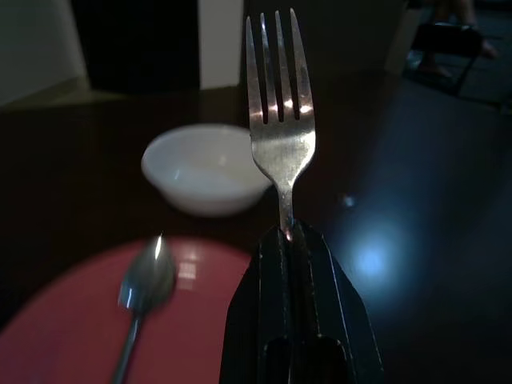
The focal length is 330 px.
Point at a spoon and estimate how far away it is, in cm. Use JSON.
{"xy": [148, 282], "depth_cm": 23.2}
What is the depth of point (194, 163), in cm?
38.3
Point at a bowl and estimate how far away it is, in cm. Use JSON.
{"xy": [200, 166], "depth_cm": 38.4}
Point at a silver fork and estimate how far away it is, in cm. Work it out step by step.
Location: (283, 144)
Opposite edges: (249, 127), (313, 123)
Apparent size = √((313 − 249)² + (127 − 123)²) = 64 px
Physical size ≈ 2.4 cm
Depth = focal length × physical size ÷ apparent size = 330 × 2.4 ÷ 64 = 12.4 cm
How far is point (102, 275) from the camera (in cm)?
23.8
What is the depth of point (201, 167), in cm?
38.4
